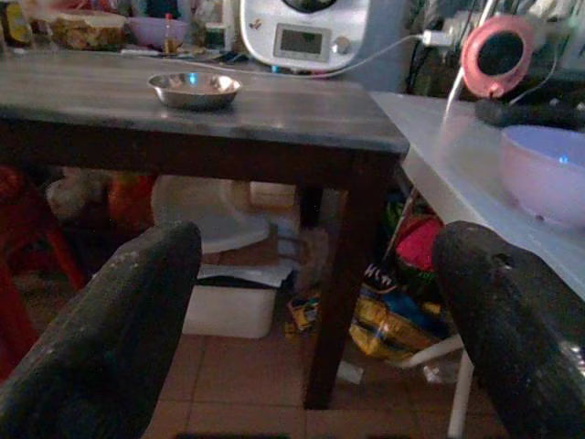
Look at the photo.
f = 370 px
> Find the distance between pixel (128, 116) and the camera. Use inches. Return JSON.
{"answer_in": 17.2}
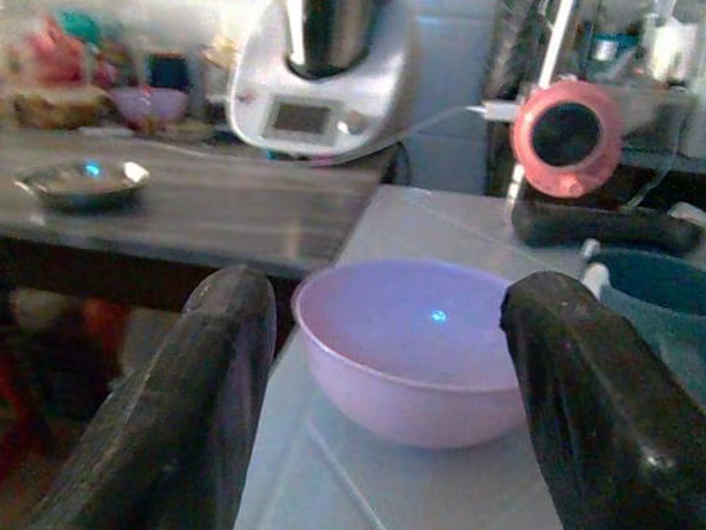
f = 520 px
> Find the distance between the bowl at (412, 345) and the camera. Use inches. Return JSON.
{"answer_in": 12.3}
